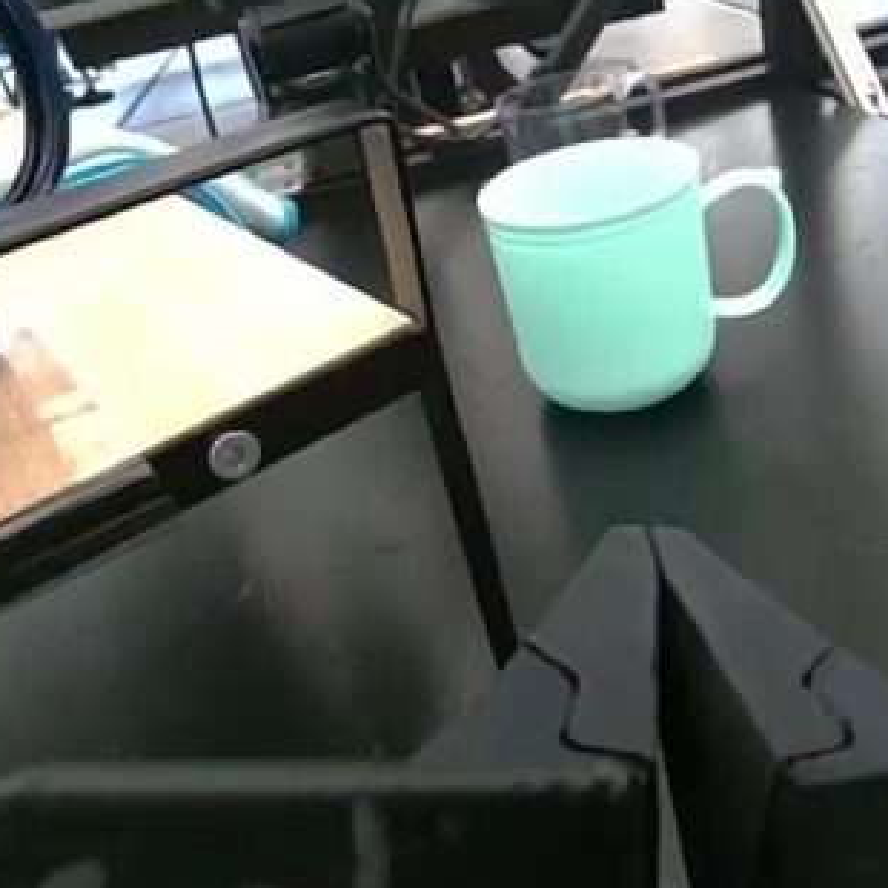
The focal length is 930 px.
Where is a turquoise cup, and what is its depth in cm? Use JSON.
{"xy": [611, 336], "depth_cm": 35.3}
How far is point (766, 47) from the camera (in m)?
0.731
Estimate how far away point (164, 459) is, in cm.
13.2
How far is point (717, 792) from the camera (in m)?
0.075
